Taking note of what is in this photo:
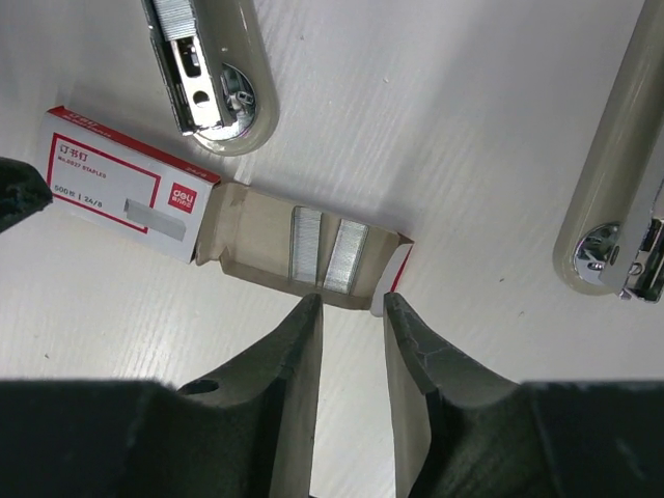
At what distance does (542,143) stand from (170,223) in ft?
0.50

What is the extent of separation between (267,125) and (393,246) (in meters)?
0.07

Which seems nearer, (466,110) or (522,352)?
(466,110)

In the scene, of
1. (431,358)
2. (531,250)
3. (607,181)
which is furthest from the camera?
(531,250)

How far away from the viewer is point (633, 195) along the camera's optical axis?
0.17 m

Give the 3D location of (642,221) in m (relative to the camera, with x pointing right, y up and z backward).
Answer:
(0.112, 0.010, -0.154)

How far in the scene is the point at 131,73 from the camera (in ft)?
0.58

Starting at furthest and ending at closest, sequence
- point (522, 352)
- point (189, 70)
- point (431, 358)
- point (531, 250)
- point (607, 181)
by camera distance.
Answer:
point (522, 352), point (531, 250), point (607, 181), point (189, 70), point (431, 358)

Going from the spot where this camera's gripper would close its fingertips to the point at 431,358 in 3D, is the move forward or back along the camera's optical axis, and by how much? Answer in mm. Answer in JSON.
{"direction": "back", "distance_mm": 61}

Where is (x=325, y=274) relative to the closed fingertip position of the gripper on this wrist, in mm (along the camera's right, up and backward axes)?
(-10, 6, -50)

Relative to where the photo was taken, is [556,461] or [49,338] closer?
[556,461]

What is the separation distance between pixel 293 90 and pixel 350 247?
6.7cm

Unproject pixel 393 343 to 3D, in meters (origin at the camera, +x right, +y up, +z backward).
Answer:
(0.014, -0.022, -0.104)

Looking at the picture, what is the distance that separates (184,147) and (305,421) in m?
0.13

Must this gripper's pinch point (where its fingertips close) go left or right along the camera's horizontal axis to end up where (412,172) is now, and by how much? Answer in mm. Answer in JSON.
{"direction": "right", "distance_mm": 26}

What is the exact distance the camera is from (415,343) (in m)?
0.10

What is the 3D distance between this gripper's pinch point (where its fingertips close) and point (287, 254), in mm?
58

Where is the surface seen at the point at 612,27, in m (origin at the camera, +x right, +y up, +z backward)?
(0.101, 0.080, -0.154)

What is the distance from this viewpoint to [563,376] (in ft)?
0.71

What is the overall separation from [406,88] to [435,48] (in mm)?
17

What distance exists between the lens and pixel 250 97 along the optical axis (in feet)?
0.55

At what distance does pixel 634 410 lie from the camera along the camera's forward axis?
3.2cm

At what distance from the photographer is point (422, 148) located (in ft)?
0.58

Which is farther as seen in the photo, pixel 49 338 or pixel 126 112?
pixel 49 338

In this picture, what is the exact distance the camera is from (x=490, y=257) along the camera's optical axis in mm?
194

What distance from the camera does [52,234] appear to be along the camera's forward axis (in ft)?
0.68

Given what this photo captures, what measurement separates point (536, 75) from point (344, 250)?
10.1cm
